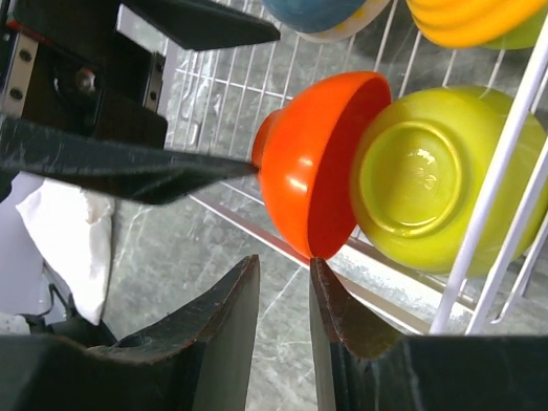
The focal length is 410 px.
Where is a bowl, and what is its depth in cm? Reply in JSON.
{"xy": [306, 143], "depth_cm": 20.2}
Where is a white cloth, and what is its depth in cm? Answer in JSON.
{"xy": [66, 219], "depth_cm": 73.8}
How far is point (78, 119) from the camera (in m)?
0.230
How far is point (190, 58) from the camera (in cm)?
51.3
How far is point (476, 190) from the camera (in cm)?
19.2
